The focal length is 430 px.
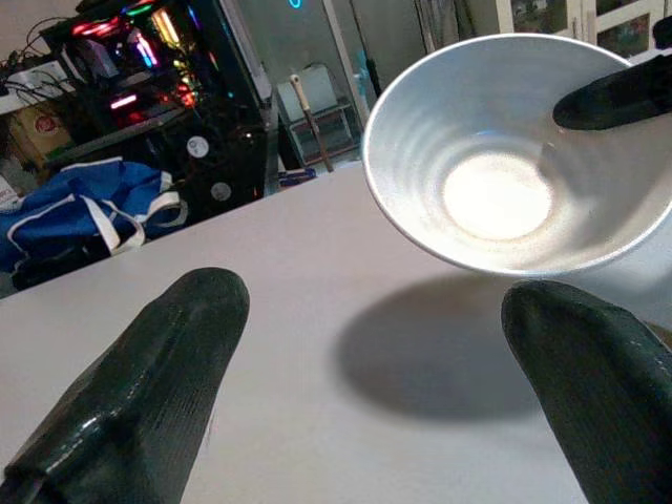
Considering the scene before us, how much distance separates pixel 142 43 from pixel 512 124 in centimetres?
109.6

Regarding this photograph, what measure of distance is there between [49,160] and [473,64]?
1121 mm

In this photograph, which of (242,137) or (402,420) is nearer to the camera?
(402,420)

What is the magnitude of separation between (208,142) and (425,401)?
2.765ft

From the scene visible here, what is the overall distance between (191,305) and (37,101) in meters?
1.306

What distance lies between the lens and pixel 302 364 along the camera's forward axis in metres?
0.323

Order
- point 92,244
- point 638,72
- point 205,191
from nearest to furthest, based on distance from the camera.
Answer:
point 638,72 → point 92,244 → point 205,191

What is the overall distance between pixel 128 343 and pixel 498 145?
0.892 ft

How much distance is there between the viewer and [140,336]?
0.224 ft

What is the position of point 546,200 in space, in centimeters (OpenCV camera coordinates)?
(12.7, -3.2, 26.8)

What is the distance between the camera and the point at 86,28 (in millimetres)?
1068

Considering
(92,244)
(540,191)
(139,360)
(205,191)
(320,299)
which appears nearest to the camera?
(139,360)

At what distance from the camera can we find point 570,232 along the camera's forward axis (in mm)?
247

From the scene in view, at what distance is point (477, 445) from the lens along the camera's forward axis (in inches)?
8.84

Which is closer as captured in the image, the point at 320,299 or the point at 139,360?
the point at 139,360

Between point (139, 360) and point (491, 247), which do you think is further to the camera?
point (491, 247)

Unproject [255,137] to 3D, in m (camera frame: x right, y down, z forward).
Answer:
(-0.214, -0.284, 1.074)

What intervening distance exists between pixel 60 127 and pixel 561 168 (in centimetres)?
126.5

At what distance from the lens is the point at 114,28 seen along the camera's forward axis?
1.062 m

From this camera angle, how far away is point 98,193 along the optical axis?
773 millimetres

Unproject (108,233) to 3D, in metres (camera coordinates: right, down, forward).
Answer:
(-0.397, -0.030, 0.733)

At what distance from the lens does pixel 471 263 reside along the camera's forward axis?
0.730 ft

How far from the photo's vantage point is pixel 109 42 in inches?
42.57
